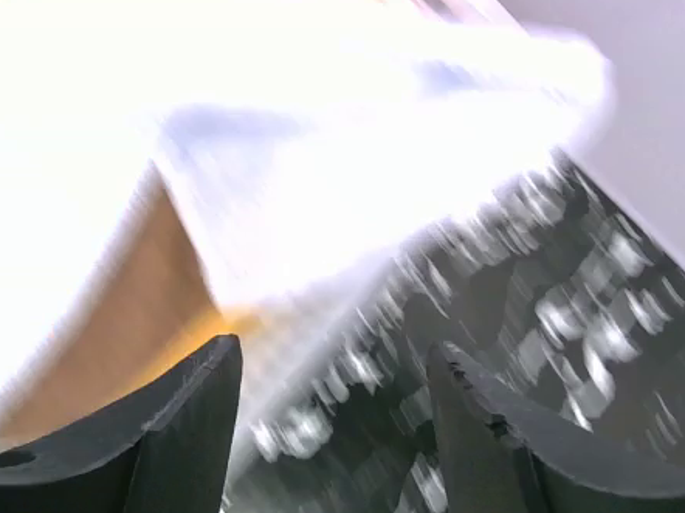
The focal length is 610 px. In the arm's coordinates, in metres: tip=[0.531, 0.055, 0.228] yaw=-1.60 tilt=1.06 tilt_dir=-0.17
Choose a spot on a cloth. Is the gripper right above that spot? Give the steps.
Cloth: at (17, 152)
Where the gripper would land: (269, 372)
Offset right in the image ≈ -0.102 m
Offset up in the image ≈ 0.081 m
Image right, in the arm's axes = (cos(yaw), sin(yaw)) = (cos(-1.60), sin(-1.60)) = (-0.029, -1.000)
Image up, in the arm's axes = (-sin(yaw), cos(yaw)) = (1.000, -0.029)
Move = offset right × image right + offset up × image up = -0.102 × (-0.029, -1.000) + 0.081 × (1.000, -0.029) = (0.084, 0.100) m
Goal = tip + move = (0.531, 0.055) + (0.084, 0.100) = (0.615, 0.155) m
Distance to move = √(0.084² + 0.100²) = 0.131 m
Lined up (within 0.02 m)? 0.131 ≥ 0.02, so no
